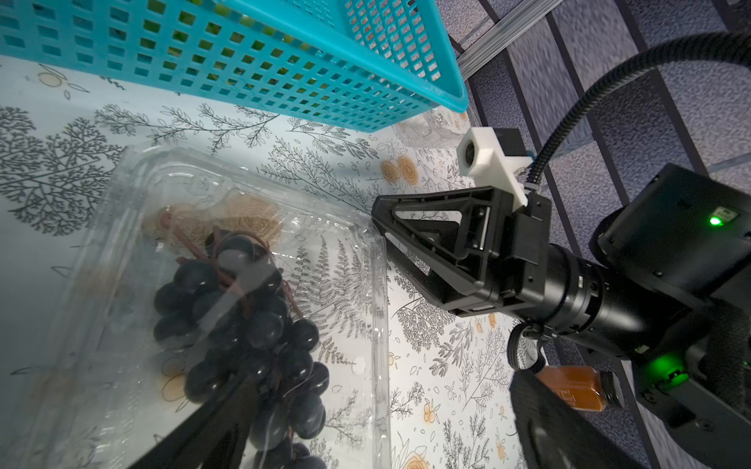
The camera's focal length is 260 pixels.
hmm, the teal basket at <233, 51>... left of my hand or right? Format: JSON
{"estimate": "left"}

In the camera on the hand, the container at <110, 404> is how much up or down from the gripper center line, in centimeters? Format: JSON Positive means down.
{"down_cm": 3.1}

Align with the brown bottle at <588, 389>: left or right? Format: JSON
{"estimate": "right"}

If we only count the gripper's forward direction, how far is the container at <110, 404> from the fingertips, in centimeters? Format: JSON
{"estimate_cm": 1.2}

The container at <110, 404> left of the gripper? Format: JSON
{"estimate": true}

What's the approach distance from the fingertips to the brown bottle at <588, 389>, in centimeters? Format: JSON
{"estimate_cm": 17.0}

